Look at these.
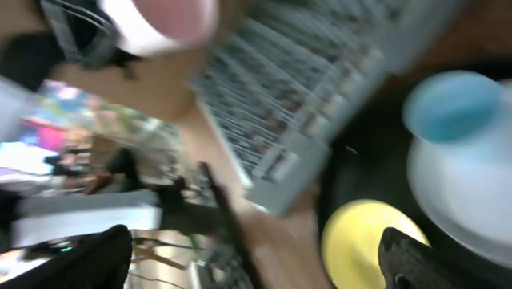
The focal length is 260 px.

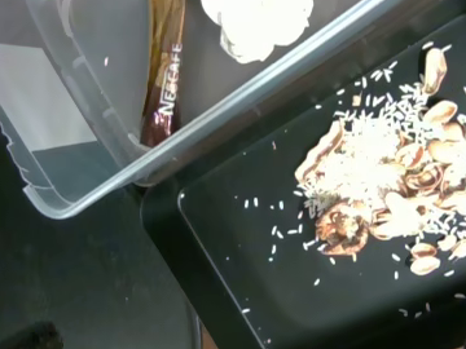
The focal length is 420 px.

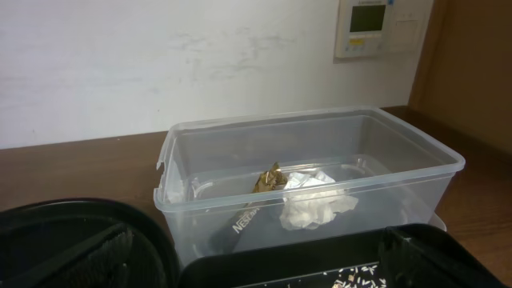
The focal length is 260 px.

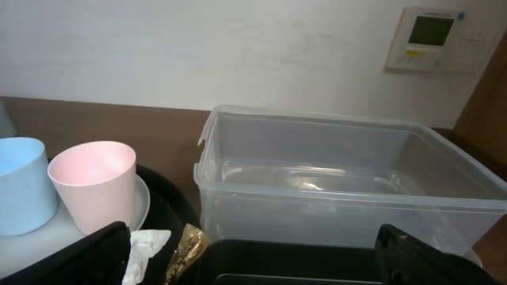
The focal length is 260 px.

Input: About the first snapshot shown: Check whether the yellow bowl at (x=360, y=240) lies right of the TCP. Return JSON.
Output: {"answer": true}
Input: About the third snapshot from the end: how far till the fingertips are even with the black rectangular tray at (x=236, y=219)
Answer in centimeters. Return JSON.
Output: {"answer_cm": 21.7}
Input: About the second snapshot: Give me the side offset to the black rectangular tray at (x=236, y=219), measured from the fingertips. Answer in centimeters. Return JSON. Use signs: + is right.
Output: {"right_cm": -1.9}
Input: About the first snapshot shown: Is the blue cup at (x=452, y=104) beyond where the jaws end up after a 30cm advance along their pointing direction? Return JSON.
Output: {"answer": false}
